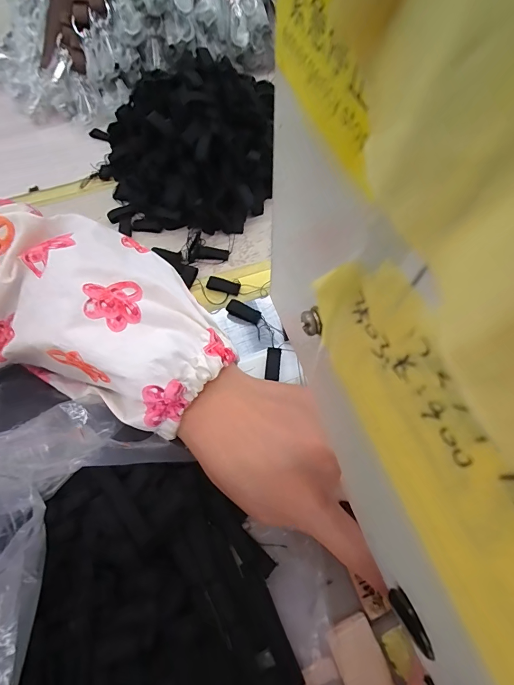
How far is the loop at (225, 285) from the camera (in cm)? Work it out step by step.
Edges: (207, 281), (240, 290)
Physical size ≈ 2.6 cm
Size in pixels = √((240 - 207)² + (290 - 281)²) = 34 px
Focal length ≈ 360 px
Distance from the camera = focal length × physical size / size in pixels = 360 × 2.6 / 34 = 27.5 cm
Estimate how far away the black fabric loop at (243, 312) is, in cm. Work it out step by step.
Edges: (227, 304), (261, 319)
Physical size ≈ 2.8 cm
Size in pixels = √((261 - 227)² + (319 - 304)²) = 37 px
Distance from the camera = focal length × physical size / size in pixels = 360 × 2.8 / 37 = 27.2 cm
